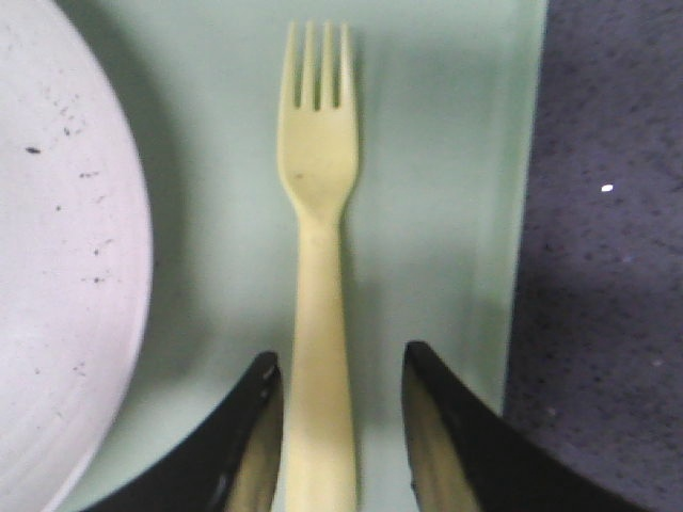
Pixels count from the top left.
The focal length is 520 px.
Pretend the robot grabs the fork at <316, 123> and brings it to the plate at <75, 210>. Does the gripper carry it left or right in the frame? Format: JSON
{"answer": "left"}

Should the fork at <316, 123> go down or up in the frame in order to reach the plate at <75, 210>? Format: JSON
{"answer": "down"}

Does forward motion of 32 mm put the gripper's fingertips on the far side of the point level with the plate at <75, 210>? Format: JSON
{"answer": false}

